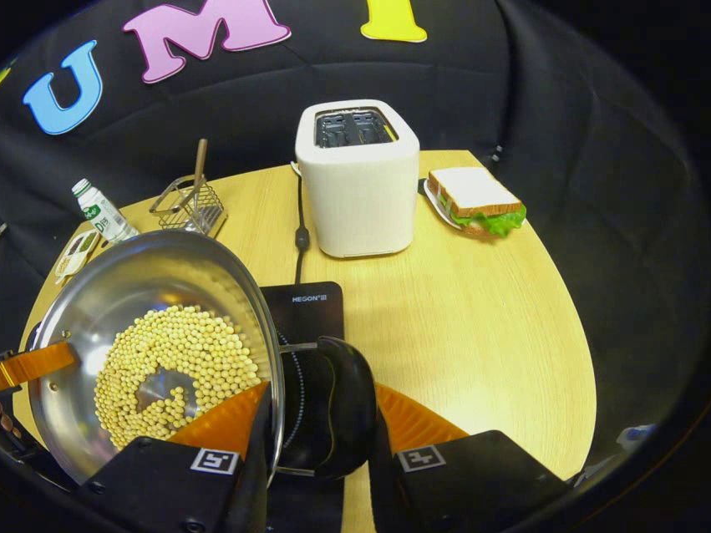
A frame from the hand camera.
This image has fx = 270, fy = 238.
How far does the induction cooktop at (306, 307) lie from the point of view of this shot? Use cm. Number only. 25.0
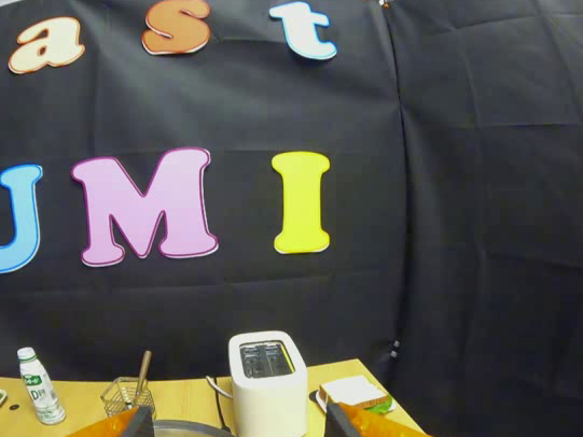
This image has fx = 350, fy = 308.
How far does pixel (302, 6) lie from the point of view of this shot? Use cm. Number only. 101.5
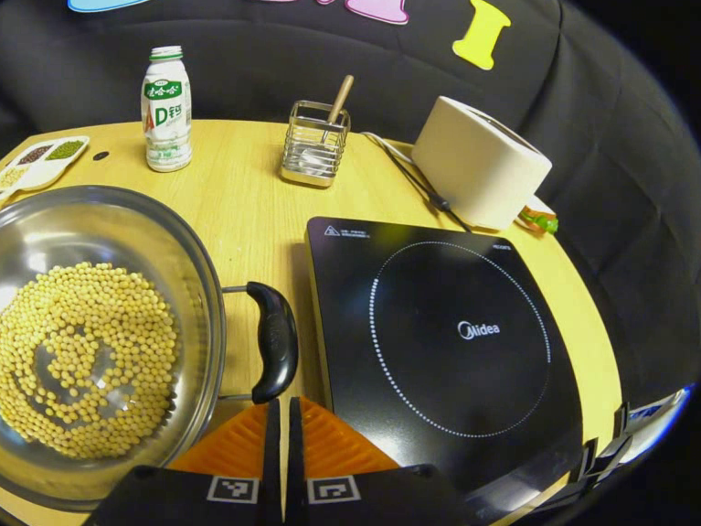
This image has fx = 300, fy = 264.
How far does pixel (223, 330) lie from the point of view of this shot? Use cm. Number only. 14.0
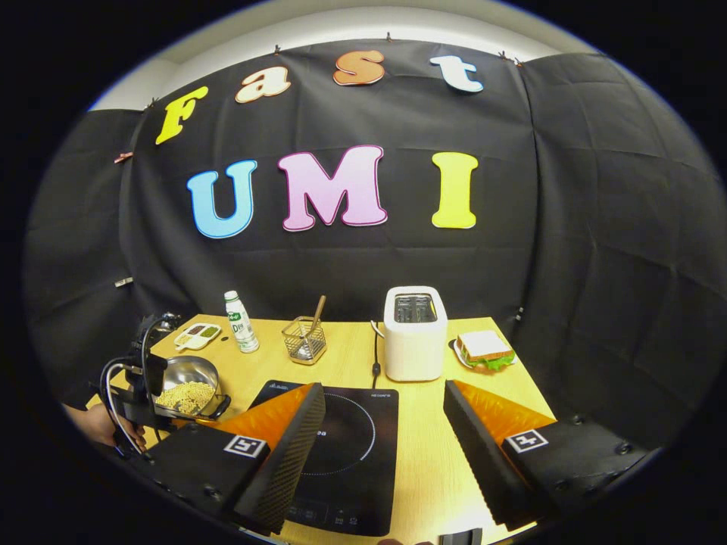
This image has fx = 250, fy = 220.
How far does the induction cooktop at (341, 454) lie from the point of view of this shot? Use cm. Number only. 25.8
